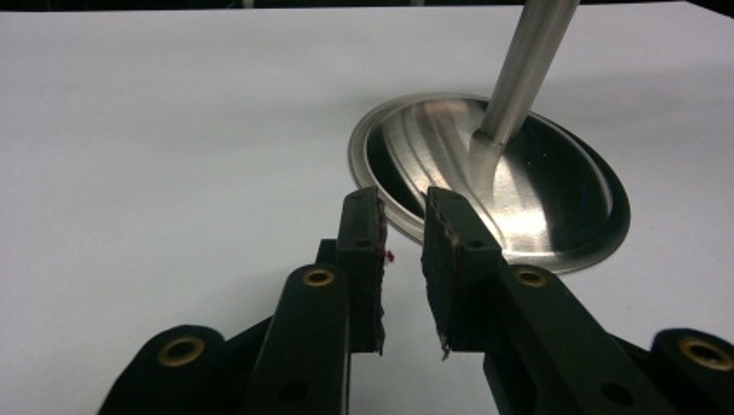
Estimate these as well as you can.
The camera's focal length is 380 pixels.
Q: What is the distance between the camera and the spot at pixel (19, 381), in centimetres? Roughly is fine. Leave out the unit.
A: 10
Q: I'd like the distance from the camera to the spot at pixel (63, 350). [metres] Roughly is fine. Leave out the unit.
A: 0.11
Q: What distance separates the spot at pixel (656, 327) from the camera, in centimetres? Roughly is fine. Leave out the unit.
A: 14
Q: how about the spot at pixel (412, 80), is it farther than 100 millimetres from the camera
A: yes
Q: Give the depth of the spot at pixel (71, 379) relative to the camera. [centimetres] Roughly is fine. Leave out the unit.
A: 10
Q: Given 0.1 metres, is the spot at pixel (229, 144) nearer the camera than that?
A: no
